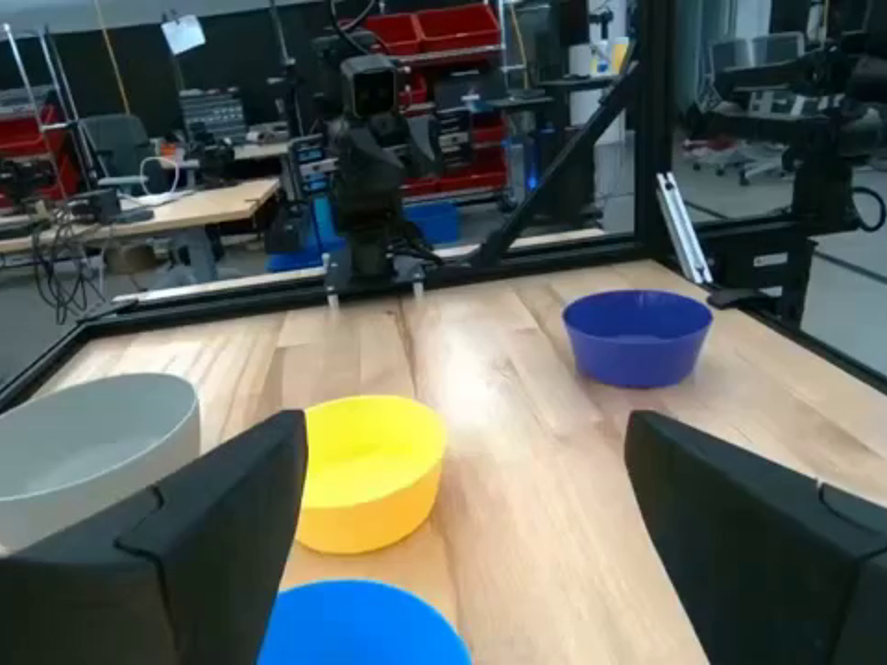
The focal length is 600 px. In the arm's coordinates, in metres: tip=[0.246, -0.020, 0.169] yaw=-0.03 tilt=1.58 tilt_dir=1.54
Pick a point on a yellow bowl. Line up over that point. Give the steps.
Yellow bowl: at (377, 435)
Going straight down, the gripper lands: below the picture
Offset right in the picture ≈ -0.053 m
Offset up in the picture ≈ 0.271 m
Picture right, in the arm's axes = (cos(yaw), sin(yaw)) = (cos(-0.03), sin(-0.03)) = (1.000, -0.030)
Picture up, in the arm's axes = (-sin(yaw), cos(yaw)) = (0.030, 1.000)
Move = offset right × picture right + offset up × picture up = -0.053 × (1.000, -0.030) + 0.271 × (0.030, 1.000) = (-0.045, 0.273) m
Target = tip + move = (0.246, -0.020) + (-0.045, 0.273) = (0.201, 0.253) m
Distance to move = √((-0.045)² + 0.273²) = 0.277 m
Lined up before moving (within 0.02 m)? 0.277 ≥ 0.02, so no
